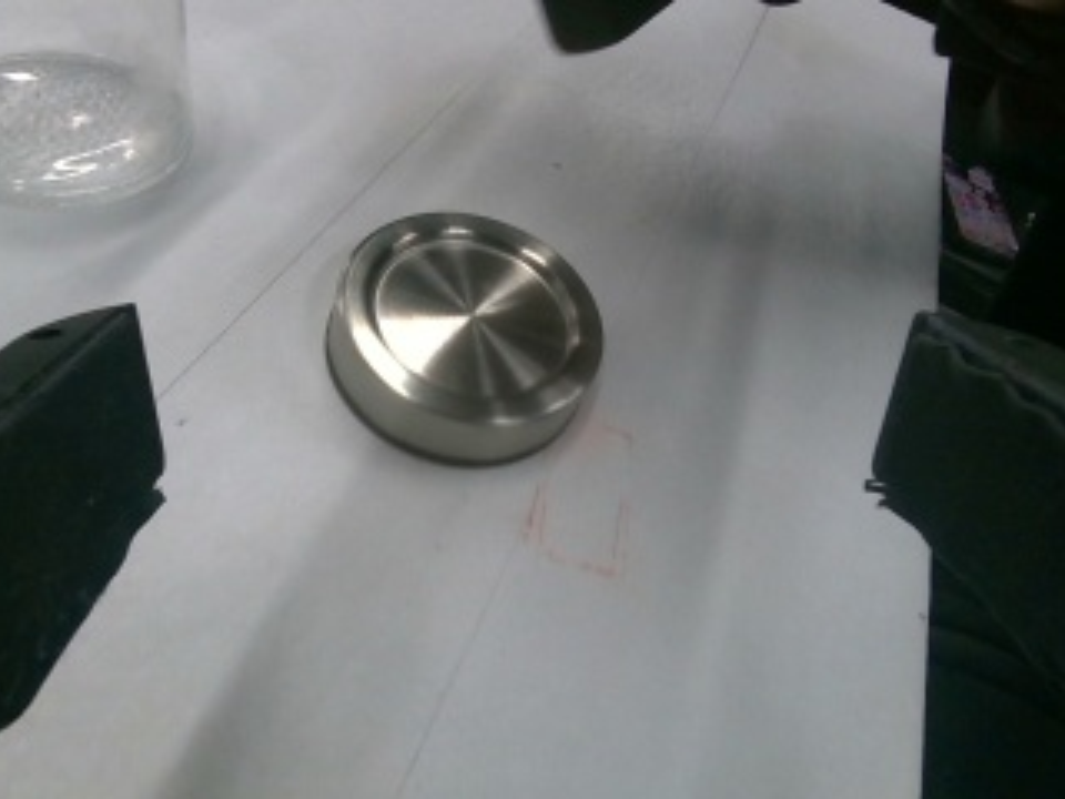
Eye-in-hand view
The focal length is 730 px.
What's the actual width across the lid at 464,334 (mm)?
69
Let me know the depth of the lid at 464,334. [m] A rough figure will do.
0.19
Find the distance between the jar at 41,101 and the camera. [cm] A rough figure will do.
20
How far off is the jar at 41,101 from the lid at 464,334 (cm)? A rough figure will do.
14
